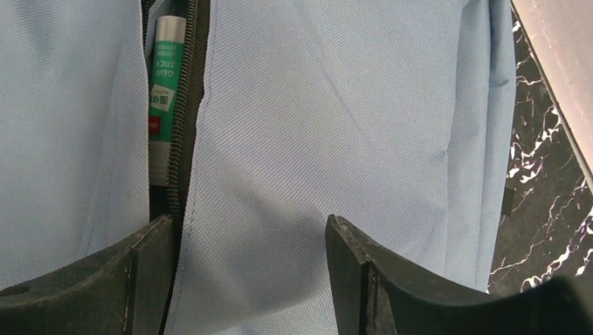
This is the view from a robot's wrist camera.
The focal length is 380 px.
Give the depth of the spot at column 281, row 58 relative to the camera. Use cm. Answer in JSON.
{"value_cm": 16.8}
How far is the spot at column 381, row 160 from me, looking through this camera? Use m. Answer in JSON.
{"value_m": 0.192}
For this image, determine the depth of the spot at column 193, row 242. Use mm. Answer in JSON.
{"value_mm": 128}
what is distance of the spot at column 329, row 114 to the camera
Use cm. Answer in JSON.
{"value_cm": 17.6}
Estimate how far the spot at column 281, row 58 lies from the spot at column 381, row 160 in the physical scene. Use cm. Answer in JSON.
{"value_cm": 7.0}
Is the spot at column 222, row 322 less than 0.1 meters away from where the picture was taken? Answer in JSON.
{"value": false}
